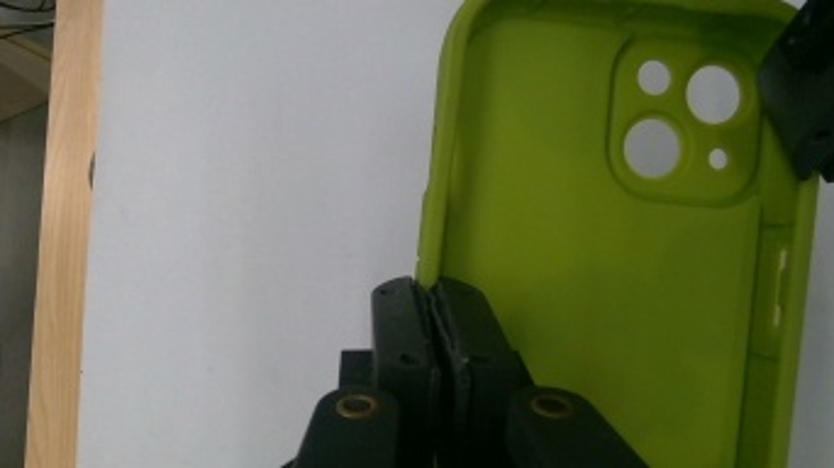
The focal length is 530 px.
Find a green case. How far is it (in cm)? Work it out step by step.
Pixel: (627, 240)
Edge pixels: (425, 213), (808, 258)
Apparent size = √((808 − 425)² + (258 − 213)²) = 386 px
Real size ≈ 6.5 cm
Distance = focal length × real size ÷ apparent size = 530 × 6.5 ÷ 386 = 8.9 cm
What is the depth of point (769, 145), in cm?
9.4
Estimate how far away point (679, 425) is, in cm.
9.7
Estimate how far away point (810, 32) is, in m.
0.080
